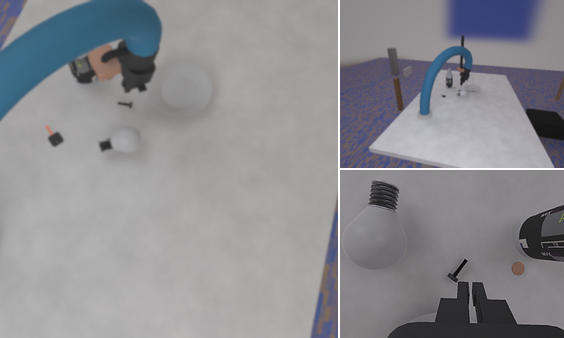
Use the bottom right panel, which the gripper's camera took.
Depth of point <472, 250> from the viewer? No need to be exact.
19 centimeters

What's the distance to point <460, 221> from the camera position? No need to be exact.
19 centimeters

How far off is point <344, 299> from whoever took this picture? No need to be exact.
18 centimeters

